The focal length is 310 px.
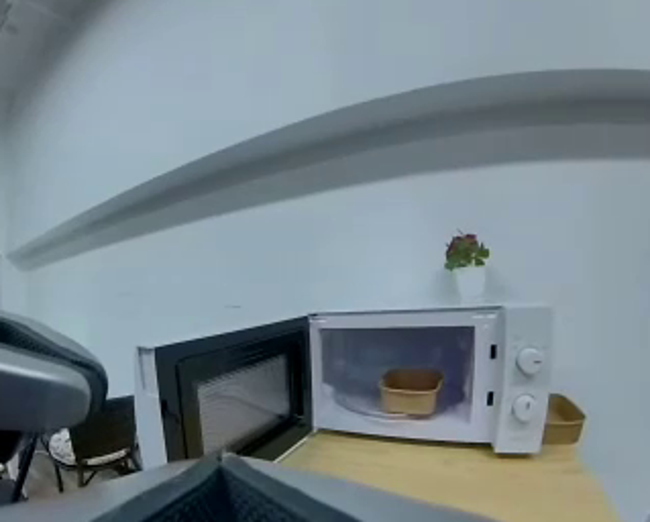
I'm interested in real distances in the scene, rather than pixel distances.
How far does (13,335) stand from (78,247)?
6.325ft

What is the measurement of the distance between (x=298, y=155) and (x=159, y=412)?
0.912 metres

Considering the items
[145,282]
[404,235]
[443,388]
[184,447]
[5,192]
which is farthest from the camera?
[5,192]

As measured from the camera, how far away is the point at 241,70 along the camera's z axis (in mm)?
926

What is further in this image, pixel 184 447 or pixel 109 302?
pixel 109 302

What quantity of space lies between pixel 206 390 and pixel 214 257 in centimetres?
81.7

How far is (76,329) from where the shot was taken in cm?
144.2

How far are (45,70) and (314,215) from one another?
8.406 ft

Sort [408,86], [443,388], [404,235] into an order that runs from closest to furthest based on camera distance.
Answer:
[443,388], [408,86], [404,235]

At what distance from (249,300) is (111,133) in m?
1.044

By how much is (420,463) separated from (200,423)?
385 millimetres

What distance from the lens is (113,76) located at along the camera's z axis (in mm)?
1213

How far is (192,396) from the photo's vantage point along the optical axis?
1.067 ft

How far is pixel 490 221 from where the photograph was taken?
82.5cm

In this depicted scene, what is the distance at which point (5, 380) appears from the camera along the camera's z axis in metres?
0.059

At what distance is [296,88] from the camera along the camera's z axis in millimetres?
855

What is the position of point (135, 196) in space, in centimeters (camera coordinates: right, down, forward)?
(-80.4, -31.1, 117.5)

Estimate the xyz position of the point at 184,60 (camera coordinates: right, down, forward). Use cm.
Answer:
(-48.1, -80.4, 102.6)

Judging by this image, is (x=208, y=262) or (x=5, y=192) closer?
(x=208, y=262)

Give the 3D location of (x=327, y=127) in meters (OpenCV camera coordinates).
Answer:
(0.019, -0.385, 0.899)

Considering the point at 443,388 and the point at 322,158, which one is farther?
the point at 322,158

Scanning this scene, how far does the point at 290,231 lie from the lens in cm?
101.1

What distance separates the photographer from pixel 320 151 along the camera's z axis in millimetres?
995
